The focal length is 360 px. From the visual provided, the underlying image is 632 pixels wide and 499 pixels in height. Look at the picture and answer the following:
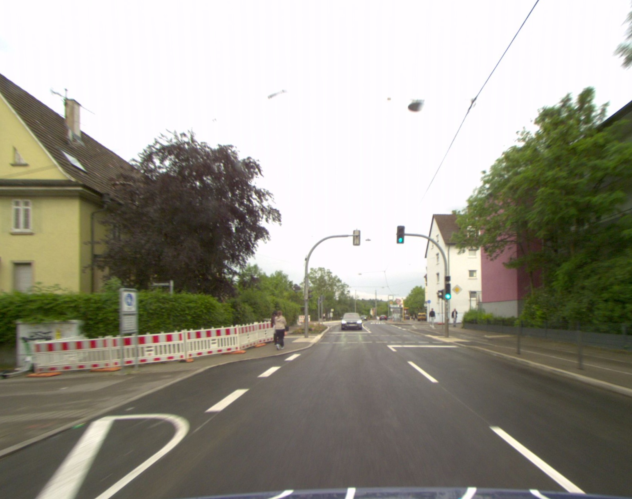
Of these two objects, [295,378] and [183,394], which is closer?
[183,394]

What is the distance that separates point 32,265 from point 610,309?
25.6m

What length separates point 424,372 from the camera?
28.4ft

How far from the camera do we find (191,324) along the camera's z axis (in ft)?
49.4

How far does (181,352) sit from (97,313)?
3237 mm

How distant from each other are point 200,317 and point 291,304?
19.4 metres

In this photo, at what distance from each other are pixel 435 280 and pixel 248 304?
3312 centimetres

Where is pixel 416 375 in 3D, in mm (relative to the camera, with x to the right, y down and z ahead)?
(2508, 3076, 8179)

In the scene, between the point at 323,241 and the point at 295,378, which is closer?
the point at 295,378

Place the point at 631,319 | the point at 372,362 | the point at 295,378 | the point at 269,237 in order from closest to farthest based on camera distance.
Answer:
the point at 295,378 → the point at 372,362 → the point at 631,319 → the point at 269,237

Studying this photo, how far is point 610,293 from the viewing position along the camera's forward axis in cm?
1249

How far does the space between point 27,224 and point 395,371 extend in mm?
19438

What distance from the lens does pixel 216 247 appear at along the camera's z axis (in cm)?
1936

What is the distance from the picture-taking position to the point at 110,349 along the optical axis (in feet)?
37.1

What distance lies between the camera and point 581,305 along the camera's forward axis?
13.6m

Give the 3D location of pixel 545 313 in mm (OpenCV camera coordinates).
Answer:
(11888, 3237, 16928)

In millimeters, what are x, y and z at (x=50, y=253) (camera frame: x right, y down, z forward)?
(-12651, 389, 18876)

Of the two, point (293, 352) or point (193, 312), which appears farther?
point (193, 312)

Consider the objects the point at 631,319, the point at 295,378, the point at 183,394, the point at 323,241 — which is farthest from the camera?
the point at 323,241

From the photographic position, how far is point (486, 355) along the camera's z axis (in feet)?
38.2

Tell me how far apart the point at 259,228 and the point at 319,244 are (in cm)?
356

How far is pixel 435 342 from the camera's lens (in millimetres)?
17288

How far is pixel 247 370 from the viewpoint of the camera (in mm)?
10538
